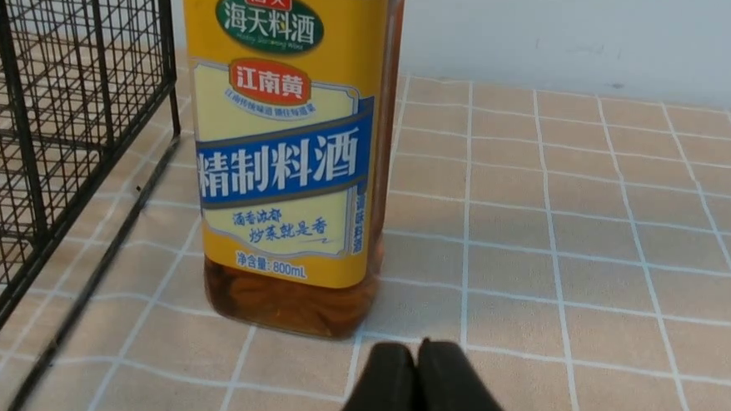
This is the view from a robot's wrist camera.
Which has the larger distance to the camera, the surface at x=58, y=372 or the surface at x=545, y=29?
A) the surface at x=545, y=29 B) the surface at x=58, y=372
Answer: A)
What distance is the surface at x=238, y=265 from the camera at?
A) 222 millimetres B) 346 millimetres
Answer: B)
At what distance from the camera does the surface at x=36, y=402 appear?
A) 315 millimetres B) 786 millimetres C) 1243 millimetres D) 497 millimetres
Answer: A)
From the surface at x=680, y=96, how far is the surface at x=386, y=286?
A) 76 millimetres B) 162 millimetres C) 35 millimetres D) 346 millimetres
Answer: D)
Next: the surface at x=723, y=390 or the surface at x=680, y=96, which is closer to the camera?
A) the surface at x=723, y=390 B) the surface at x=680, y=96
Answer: A)
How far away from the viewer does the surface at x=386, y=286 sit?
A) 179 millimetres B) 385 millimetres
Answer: B)
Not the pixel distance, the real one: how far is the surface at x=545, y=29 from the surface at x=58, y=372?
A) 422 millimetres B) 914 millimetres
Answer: A)
